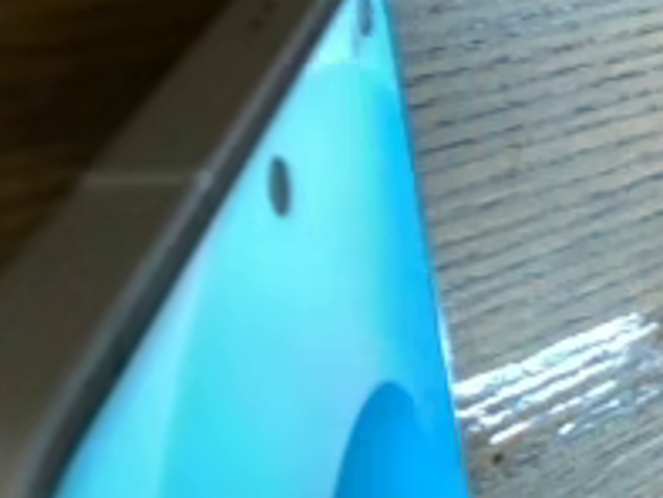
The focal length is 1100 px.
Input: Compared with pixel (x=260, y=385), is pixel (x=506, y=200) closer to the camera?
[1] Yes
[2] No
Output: 2
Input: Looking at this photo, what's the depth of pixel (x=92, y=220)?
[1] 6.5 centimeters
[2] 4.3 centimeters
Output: 1
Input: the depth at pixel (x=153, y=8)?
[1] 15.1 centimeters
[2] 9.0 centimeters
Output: 2
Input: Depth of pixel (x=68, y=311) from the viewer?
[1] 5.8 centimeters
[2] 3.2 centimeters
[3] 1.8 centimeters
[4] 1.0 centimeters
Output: 1
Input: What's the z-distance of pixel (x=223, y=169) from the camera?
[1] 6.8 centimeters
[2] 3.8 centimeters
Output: 1
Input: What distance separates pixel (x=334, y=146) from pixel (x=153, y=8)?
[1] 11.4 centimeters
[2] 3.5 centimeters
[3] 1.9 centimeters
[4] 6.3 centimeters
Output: 3
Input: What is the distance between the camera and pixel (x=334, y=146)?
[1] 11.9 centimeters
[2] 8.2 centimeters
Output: 2
